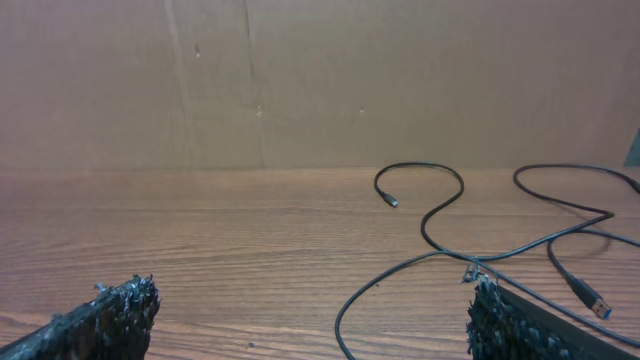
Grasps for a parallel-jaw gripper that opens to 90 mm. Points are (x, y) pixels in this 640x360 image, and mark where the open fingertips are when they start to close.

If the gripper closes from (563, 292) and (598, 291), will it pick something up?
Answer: Yes

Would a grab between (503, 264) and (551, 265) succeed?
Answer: No

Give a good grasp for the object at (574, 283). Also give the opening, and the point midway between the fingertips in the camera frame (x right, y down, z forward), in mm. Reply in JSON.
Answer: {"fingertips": [[561, 297], [592, 284]], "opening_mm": 45, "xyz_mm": [261, 112, 322]}

